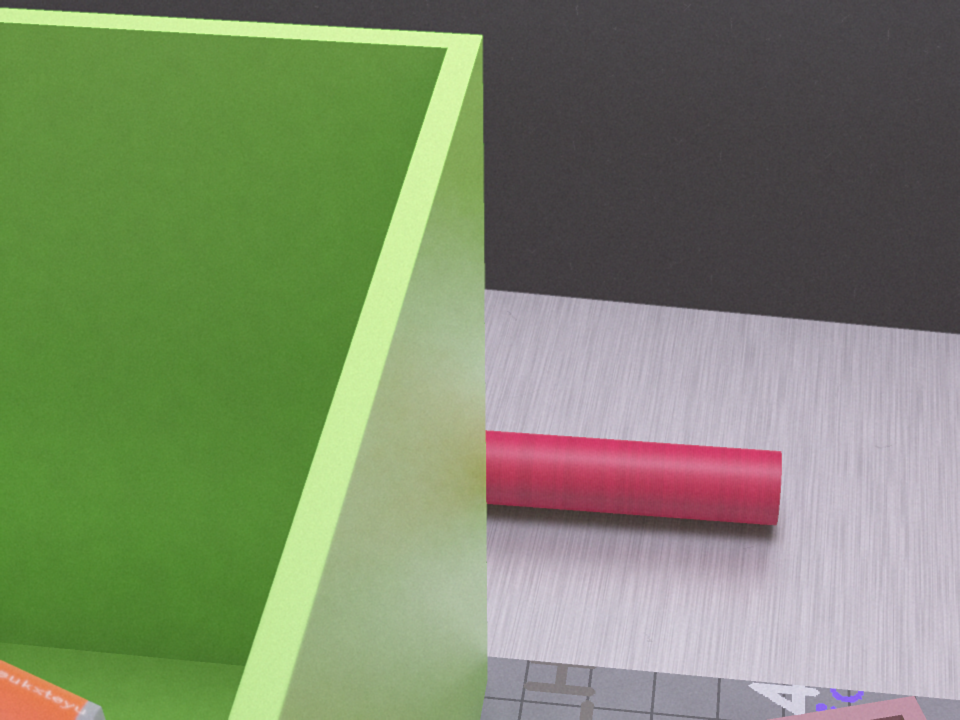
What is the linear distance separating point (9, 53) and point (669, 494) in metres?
0.270

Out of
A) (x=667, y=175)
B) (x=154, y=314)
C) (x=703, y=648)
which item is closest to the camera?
(x=154, y=314)

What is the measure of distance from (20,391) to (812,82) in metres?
0.427

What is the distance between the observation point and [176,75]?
47.3cm

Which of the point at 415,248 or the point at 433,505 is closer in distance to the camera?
the point at 415,248

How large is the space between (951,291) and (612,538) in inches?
12.37

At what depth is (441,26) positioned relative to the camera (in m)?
0.856

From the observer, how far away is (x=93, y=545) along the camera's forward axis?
573mm

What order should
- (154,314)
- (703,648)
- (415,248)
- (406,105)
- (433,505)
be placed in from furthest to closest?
1. (703,648)
2. (154,314)
3. (406,105)
4. (433,505)
5. (415,248)

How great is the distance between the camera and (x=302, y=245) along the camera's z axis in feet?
1.633

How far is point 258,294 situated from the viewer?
20.04 inches

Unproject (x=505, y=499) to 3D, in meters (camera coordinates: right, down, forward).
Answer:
(0.009, 0.047, 0.648)

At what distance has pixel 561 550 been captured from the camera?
2.103 ft

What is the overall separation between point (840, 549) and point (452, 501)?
0.211 metres

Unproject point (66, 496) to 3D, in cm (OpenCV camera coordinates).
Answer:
(-12.1, 4.0, 56.2)

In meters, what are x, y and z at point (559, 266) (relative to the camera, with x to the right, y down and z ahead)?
(0.038, -0.045, 0.921)

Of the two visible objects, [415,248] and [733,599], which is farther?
[733,599]

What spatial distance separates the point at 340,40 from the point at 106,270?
0.098m

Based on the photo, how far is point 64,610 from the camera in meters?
0.591

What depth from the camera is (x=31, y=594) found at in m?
0.589

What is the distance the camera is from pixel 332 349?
1.695ft

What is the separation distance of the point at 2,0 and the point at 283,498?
428mm
